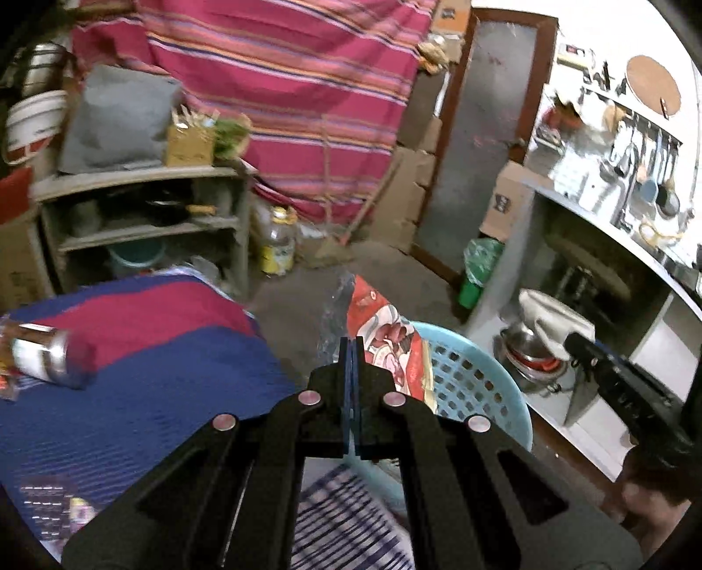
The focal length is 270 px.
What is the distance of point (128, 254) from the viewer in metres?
0.725

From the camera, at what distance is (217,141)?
0.746 meters

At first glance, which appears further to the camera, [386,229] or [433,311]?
[386,229]

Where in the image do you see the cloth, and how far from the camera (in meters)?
(553,320), 0.164 meters

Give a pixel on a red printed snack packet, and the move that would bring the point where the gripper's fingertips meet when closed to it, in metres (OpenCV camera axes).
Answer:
(386, 338), offset (0.020, -0.003, 0.013)

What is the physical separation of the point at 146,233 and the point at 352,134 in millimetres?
1138

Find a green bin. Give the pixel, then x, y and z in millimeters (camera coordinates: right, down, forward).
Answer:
(478, 272), at (521, -29, 1015)

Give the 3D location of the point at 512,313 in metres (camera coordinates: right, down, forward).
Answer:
(0.761, 0.160, 1.103)

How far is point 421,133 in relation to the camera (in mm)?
1491

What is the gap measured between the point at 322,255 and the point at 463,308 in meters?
0.830

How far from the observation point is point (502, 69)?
99.1 centimetres

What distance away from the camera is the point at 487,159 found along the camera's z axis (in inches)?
49.03

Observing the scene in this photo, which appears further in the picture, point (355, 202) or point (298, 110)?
point (355, 202)

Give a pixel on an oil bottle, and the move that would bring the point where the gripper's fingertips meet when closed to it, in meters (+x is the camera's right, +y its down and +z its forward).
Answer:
(277, 241), offset (-0.320, -0.200, 1.019)

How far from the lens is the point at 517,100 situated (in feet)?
3.256

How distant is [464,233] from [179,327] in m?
1.517

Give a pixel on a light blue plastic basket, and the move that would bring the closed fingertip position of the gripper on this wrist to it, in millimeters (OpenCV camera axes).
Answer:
[474,386], offset (176, 117, 204)

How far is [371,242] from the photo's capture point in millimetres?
1835

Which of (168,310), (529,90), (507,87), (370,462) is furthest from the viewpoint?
(507,87)

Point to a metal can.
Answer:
(48, 355)

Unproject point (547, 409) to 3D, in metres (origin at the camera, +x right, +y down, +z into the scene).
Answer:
(0.736, 0.483, 0.723)

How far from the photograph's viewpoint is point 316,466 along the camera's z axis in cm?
17.2

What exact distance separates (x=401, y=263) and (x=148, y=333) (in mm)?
1550
